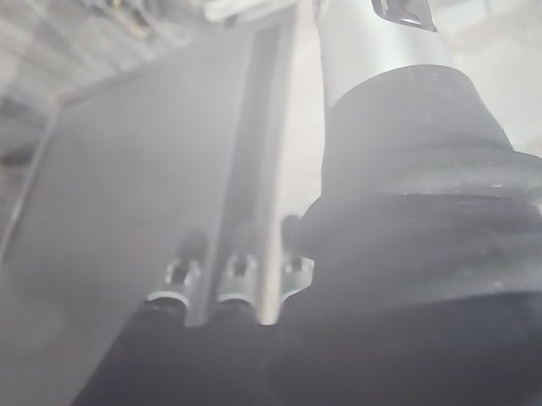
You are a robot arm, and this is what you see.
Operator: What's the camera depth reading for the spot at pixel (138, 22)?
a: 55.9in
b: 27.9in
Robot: b
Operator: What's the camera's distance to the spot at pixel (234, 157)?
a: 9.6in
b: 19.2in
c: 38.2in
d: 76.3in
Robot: a
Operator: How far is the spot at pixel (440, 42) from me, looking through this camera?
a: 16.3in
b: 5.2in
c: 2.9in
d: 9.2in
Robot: c
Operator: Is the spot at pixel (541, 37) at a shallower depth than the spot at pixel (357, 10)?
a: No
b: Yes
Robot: a
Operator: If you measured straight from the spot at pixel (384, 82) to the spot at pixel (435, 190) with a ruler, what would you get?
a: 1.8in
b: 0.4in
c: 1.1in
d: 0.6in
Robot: c
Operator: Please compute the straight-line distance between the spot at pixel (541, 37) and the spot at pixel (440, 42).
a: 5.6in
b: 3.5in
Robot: a
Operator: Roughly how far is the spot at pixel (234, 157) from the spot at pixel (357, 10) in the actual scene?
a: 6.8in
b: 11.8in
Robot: a
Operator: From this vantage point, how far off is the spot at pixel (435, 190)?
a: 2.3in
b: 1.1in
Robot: a
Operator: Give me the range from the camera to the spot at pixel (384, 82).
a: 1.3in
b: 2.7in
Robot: b
